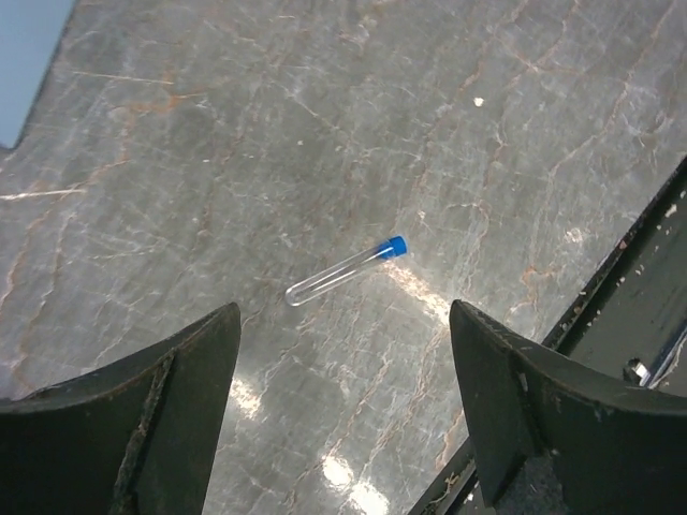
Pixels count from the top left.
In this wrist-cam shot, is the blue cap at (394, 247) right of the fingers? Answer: Yes
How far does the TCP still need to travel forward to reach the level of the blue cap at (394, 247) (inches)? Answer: Around 4 in
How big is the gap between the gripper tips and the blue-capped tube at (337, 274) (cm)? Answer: Around 13 cm
